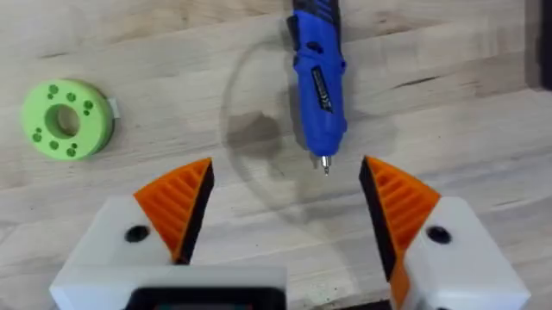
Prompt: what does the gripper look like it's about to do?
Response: It seems to be lining up to pick up the blue screwdriver.

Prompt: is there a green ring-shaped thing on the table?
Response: yes, on the left

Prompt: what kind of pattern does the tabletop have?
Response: light wood grain

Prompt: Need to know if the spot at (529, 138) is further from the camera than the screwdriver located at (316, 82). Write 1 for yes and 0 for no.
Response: 1

